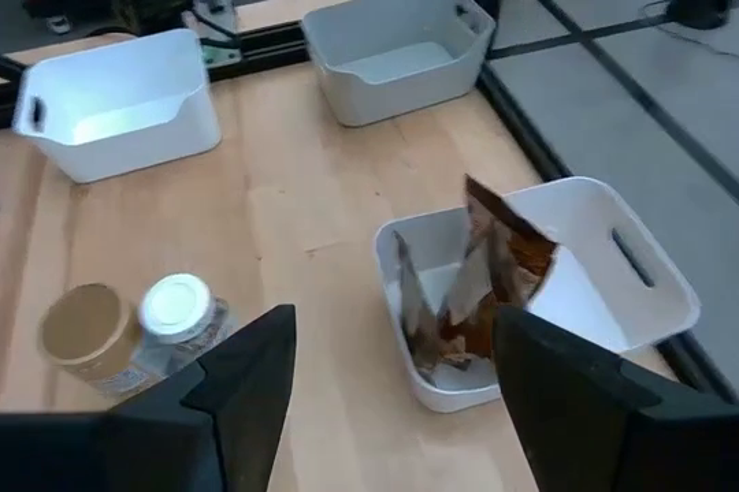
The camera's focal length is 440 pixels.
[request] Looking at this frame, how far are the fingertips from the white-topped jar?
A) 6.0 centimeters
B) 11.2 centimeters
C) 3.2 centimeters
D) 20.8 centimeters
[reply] D
